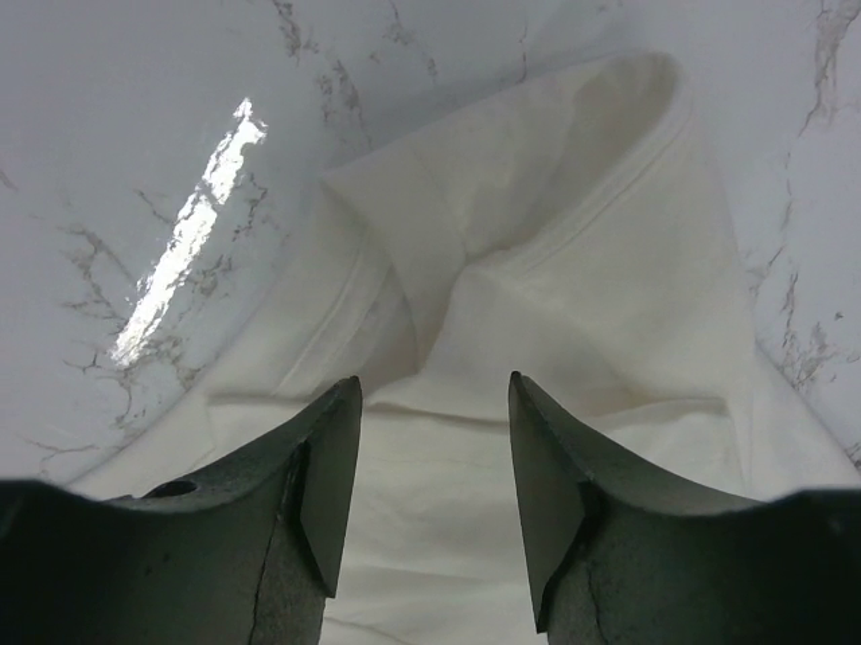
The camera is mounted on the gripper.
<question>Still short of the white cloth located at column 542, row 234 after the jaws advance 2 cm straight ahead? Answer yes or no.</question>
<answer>Yes.</answer>
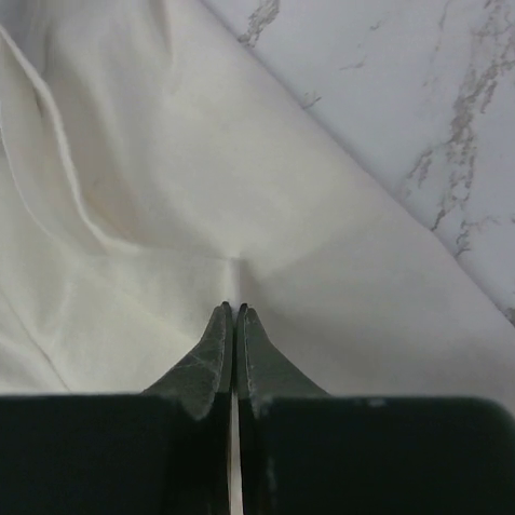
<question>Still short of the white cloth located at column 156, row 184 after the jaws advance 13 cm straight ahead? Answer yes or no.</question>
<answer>No.</answer>
